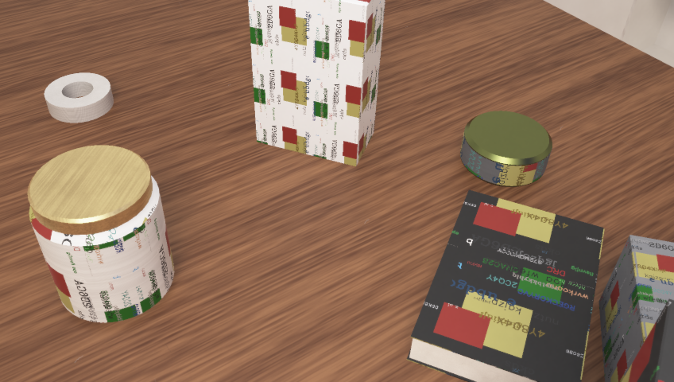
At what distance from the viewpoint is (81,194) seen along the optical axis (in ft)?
1.488

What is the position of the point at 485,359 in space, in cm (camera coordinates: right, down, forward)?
(10.3, 11.6, 46.1)

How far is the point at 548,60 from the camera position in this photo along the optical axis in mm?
820

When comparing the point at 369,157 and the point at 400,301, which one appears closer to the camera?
the point at 400,301

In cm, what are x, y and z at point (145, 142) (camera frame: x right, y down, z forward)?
(-19.4, -4.9, 67.4)

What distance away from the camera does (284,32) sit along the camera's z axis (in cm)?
58.4

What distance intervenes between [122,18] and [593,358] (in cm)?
69.0

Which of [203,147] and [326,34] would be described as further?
[203,147]

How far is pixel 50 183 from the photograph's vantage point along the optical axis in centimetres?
46.1

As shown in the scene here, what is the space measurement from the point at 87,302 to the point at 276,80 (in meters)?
0.260

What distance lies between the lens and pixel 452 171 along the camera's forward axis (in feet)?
2.150

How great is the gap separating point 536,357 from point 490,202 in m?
0.158

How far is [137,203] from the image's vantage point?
455 millimetres

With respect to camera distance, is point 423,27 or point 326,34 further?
point 423,27

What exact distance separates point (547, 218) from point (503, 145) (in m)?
0.095

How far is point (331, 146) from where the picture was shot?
2.128 ft

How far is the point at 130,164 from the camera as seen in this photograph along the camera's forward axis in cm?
47.9
